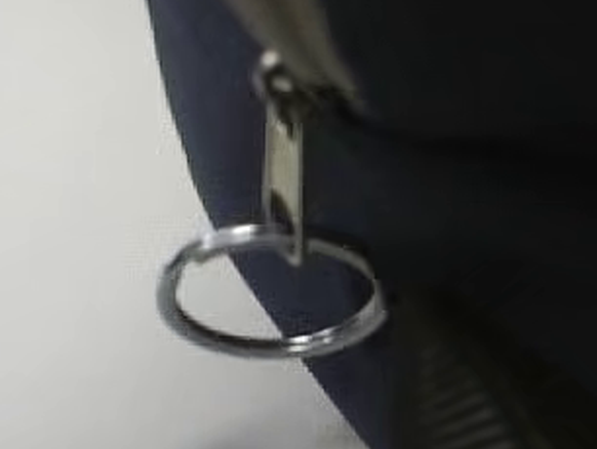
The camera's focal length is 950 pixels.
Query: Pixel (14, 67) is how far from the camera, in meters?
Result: 0.255 m
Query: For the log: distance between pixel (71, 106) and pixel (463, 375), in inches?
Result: 6.6 in
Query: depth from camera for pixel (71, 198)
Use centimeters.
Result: 21.9 cm
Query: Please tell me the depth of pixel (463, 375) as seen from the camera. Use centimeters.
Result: 9.8 cm
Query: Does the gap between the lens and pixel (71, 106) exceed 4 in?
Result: yes
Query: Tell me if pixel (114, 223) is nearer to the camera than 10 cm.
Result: no
